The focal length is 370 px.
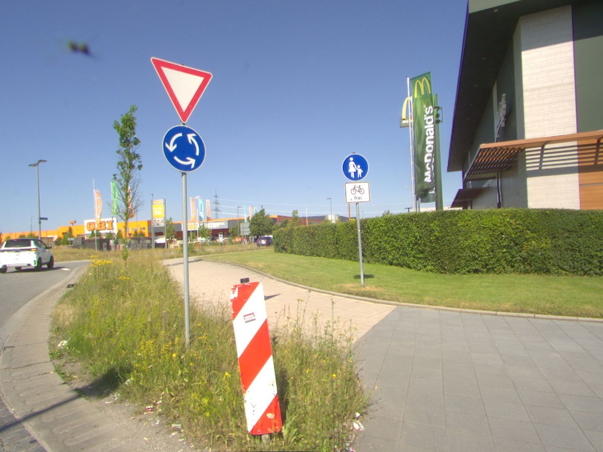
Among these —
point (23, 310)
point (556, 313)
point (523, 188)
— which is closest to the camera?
point (556, 313)

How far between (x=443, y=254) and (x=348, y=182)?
13.0ft

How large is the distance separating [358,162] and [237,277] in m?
5.23

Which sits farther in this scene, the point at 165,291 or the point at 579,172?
the point at 579,172

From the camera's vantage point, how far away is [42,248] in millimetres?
16165

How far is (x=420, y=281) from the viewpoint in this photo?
9506 mm

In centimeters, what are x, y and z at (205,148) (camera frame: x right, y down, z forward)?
(-129, -99, 488)

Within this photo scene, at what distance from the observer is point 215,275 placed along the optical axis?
12.3 metres

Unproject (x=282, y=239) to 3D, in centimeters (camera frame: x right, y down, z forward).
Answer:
(-127, 85, 2381)

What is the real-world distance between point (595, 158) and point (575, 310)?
34.8 feet

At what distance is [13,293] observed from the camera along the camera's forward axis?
28.9 feet

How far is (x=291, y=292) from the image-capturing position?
27.5ft

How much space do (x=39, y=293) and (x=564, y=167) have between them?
17319 mm

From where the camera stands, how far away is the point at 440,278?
978 centimetres

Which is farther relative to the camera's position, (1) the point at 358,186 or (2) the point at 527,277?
(2) the point at 527,277

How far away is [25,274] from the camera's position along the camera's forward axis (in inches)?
552

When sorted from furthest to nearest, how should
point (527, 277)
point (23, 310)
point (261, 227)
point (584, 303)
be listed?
1. point (261, 227)
2. point (527, 277)
3. point (23, 310)
4. point (584, 303)

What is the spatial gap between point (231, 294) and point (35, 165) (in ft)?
86.3

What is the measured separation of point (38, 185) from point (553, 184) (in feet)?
100

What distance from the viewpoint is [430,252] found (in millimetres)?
10764

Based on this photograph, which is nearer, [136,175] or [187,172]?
[187,172]

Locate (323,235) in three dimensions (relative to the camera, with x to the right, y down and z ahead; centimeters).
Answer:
(104, 46, 1769)

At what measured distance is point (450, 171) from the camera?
51573 mm
